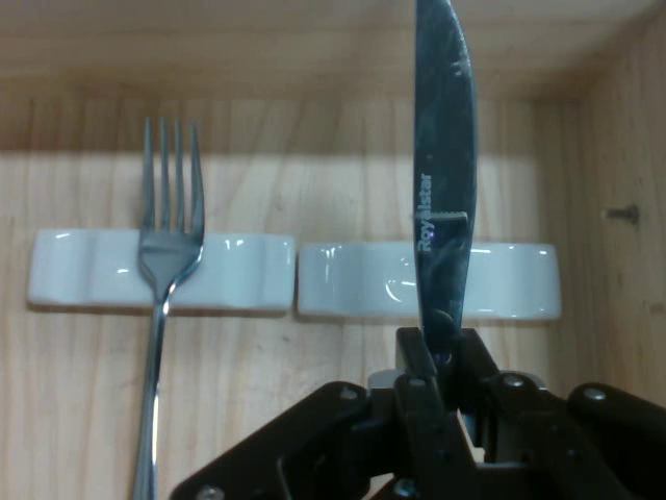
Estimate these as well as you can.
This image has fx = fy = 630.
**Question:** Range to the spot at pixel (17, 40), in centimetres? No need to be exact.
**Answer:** 25 centimetres or so.

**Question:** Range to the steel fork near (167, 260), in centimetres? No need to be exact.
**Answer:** 27 centimetres or so.

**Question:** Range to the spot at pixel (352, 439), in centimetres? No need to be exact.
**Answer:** 13 centimetres or so.

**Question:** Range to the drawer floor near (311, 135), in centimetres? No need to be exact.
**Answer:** 29 centimetres or so.

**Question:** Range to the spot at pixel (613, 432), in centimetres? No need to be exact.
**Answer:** 12 centimetres or so.

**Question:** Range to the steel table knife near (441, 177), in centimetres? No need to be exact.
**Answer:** 17 centimetres or so.

